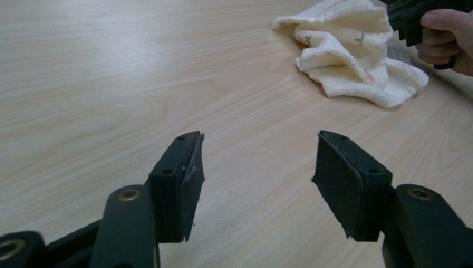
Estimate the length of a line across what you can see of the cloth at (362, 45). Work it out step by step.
True size ≈ 11.3 cm
Edge pixels: (311, 78), (391, 28)
Apparent size = √((391 − 311)² + (78 − 28)²) = 94 px
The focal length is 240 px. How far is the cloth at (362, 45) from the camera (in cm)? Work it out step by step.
Distance = focal length × true size / apparent size = 240 × 11.3 / 94 = 28.9 cm
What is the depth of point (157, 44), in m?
0.238
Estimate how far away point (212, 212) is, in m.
0.153
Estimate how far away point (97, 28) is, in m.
0.228
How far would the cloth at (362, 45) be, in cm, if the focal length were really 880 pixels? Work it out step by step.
Distance = focal length × true size / apparent size = 880 × 11.3 / 94 = 105.8 cm
